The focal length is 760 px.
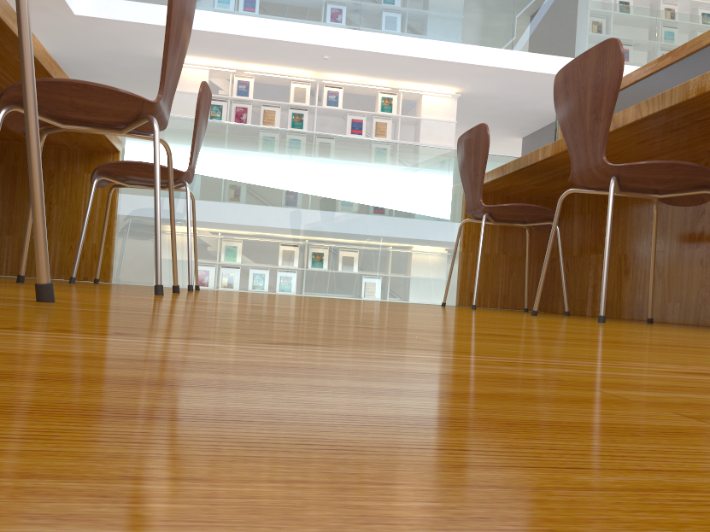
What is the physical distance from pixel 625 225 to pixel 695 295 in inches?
22.2

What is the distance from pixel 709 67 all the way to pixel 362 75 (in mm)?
7204

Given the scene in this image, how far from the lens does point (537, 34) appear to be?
8969 mm

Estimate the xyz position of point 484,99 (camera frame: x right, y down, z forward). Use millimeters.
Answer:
(1739, -2244, 10206)

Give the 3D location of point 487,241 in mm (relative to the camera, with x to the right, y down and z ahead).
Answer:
(644, -120, 3672)

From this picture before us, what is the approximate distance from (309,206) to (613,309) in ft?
4.69

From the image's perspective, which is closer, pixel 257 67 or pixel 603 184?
pixel 603 184

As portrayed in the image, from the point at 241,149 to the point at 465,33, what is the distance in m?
6.05

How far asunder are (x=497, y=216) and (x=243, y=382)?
2682mm

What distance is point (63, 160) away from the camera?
3.21m

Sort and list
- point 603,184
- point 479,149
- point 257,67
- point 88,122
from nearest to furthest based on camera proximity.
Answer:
point 88,122
point 603,184
point 479,149
point 257,67

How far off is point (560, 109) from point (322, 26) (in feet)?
22.4

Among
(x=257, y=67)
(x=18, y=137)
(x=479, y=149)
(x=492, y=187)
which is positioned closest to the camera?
(x=479, y=149)

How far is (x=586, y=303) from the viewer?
3.28 metres

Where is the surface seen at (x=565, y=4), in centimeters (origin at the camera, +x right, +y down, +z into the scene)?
(251, -312, 903)

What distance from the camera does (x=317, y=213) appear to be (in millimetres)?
3553

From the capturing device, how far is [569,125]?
2.04 m

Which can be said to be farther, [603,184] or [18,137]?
[18,137]

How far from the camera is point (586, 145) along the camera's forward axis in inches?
76.9

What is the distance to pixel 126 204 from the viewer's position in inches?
132

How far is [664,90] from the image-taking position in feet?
9.45

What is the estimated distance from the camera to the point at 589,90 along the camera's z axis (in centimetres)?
190

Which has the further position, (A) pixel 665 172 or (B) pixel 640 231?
(B) pixel 640 231
